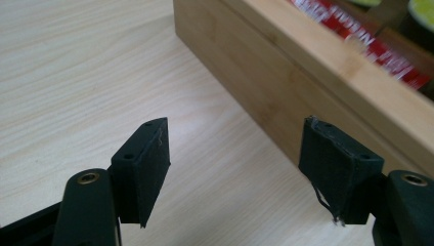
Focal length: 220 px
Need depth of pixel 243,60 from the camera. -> 0.163 metres
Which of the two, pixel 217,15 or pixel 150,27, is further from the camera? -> pixel 150,27
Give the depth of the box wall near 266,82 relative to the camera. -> 0.153 metres
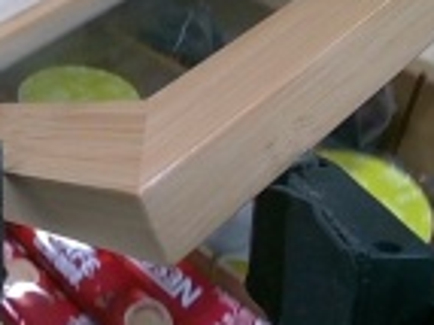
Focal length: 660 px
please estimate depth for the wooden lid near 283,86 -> 0.095 metres
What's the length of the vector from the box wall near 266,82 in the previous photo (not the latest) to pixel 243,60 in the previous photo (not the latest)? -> 0.026 metres
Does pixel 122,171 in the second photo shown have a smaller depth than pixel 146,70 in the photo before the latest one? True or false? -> true
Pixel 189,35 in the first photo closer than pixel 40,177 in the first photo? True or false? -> false
